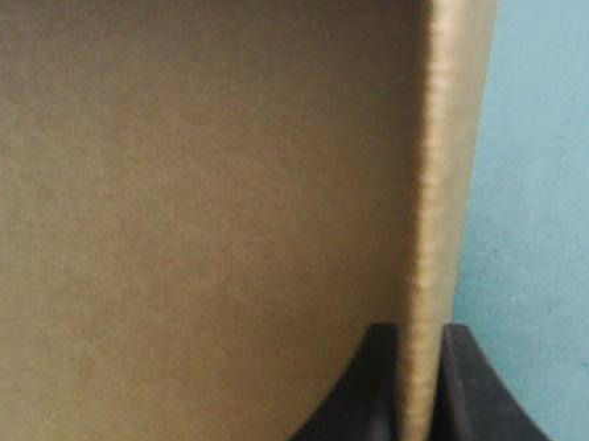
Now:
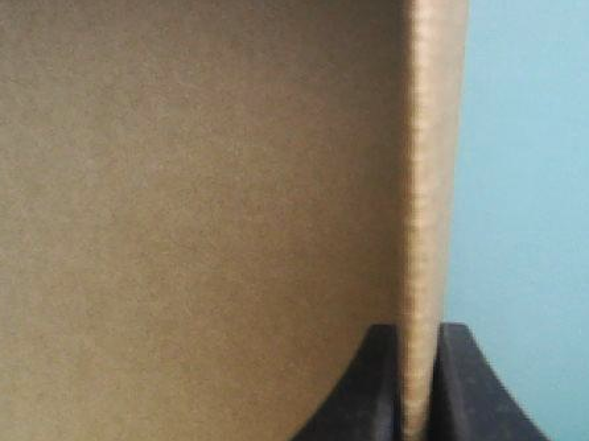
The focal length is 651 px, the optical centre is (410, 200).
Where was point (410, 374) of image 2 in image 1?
moved
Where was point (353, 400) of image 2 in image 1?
on the gripper
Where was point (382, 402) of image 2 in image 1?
on the gripper
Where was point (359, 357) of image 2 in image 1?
on the gripper
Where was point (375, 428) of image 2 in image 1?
on the gripper
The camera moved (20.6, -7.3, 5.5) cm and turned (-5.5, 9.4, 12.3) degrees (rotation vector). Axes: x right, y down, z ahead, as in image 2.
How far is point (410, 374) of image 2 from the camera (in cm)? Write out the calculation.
Match in image 1: it moved, so can't triangulate
Depth ≈ 9.8 cm
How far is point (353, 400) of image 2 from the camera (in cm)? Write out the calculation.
Match in image 1: it moves with the camera, so can't triangulate
Depth ≈ 9.0 cm
